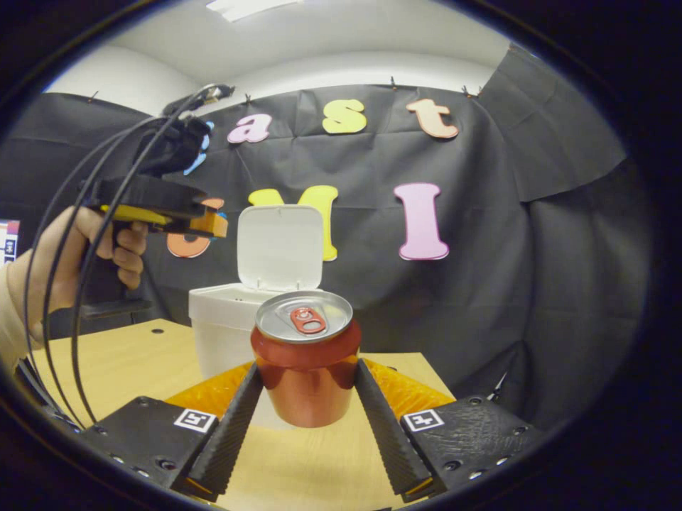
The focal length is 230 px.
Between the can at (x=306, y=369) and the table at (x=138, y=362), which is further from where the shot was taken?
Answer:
the table
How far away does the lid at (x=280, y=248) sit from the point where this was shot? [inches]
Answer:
around 18.4 inches
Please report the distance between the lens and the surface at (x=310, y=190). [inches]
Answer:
around 31.1 inches
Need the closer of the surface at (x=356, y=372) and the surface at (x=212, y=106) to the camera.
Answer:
the surface at (x=356, y=372)
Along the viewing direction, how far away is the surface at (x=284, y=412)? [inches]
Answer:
around 4.5 inches
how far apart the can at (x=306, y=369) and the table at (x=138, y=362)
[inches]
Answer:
around 27.9 inches
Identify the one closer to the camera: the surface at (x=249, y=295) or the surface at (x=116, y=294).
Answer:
the surface at (x=116, y=294)
